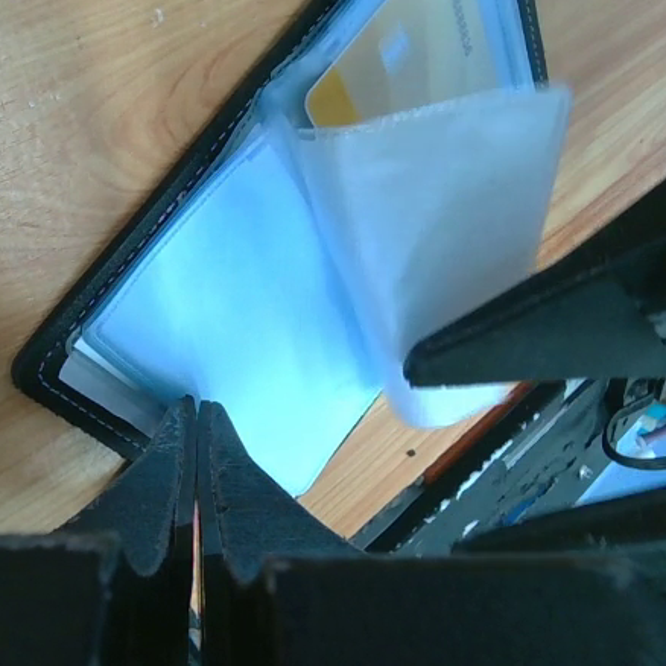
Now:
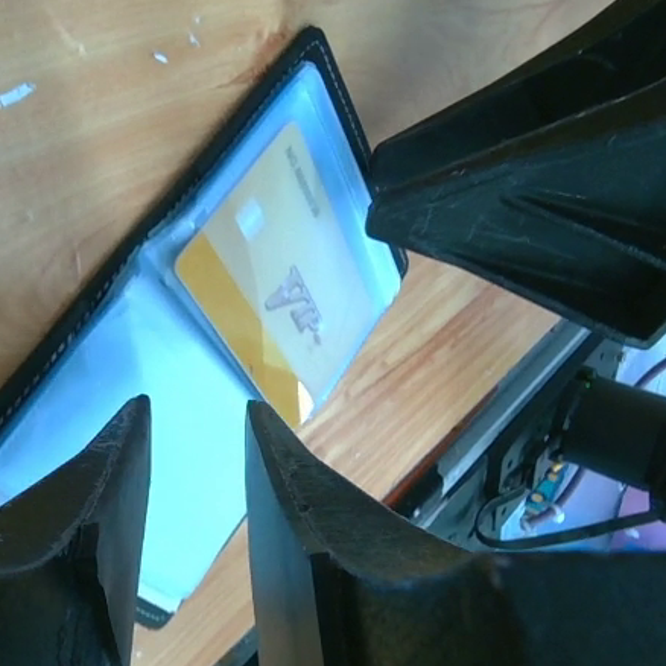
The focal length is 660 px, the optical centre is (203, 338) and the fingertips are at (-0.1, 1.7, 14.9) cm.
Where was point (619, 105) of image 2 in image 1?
out of view
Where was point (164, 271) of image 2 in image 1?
[293, 110]
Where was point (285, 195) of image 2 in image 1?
[436, 20]
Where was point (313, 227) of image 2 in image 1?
[466, 63]
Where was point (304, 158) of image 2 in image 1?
out of view
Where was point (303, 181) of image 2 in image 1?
[458, 6]
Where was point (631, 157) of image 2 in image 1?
out of view
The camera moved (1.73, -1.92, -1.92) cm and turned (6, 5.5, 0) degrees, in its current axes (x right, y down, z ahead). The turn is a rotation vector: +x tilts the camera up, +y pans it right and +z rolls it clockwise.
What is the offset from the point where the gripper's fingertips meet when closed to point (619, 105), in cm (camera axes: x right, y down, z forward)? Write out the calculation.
Match in image 1: out of view, so can't triangulate
Depth: about 15.2 cm
Right of the camera = (x - centre x) * depth / focal length = (619 - 203) * 15.2 / 660 = 9.6 cm
Down from the camera = (y - centre y) * depth / focal length = (105 - 338) * 15.2 / 660 = -5.4 cm
Offset = (right, down, depth) - fingertips = (9.6, -5.4, 15.2) - (-0.1, 1.7, 14.9) = (9.7, -7.1, 0.3) cm
Between the fingers? no
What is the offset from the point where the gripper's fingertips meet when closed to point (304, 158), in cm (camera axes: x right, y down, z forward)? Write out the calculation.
Match in image 1: out of view, so can't triangulate
Depth: about 18.1 cm
Right of the camera = (x - centre x) * depth / focal length = (304 - 203) * 18.1 / 660 = 2.8 cm
Down from the camera = (y - centre y) * depth / focal length = (158 - 338) * 18.1 / 660 = -4.9 cm
Offset = (right, down, depth) - fingertips = (2.8, -4.9, 18.1) - (-0.1, 1.7, 14.9) = (2.9, -6.6, 3.2) cm
Between the fingers? no
